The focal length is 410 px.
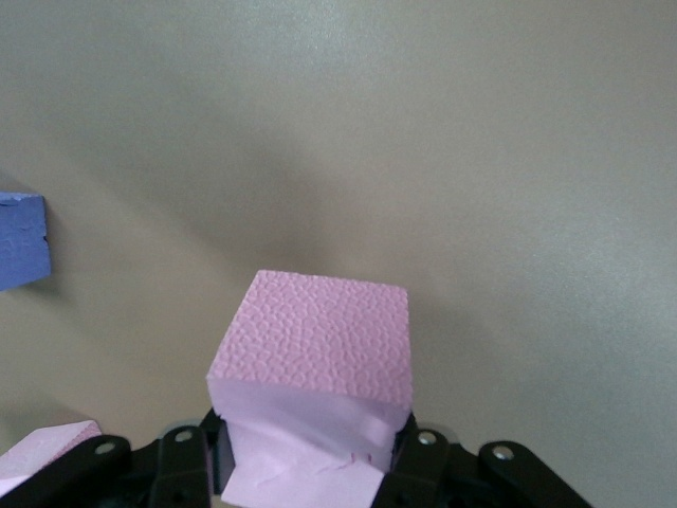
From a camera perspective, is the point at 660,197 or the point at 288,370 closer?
the point at 288,370

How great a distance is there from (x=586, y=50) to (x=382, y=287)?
0.174 metres

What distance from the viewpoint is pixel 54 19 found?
25.6cm

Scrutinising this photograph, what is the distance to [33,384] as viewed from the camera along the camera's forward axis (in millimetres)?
340

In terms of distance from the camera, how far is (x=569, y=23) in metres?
0.212

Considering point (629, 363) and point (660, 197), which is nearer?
point (660, 197)

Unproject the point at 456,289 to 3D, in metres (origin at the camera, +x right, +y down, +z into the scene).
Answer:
(0.072, 0.020, 0.259)

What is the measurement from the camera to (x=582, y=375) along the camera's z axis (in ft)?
0.853

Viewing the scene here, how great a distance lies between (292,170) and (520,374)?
19.7 centimetres

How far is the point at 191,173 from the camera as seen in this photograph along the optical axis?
26.8 centimetres

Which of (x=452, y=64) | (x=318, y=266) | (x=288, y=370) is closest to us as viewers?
(x=288, y=370)

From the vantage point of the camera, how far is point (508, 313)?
0.845 feet

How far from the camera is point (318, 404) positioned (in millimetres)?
115

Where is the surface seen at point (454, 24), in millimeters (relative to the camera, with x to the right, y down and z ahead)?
(61, -127, 221)

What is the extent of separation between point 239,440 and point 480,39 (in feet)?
0.741

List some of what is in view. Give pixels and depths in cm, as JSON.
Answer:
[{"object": "small matte pink cube", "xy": [313, 393], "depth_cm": 11.4}]

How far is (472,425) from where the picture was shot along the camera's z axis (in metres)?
0.282

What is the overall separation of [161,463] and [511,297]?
0.217m
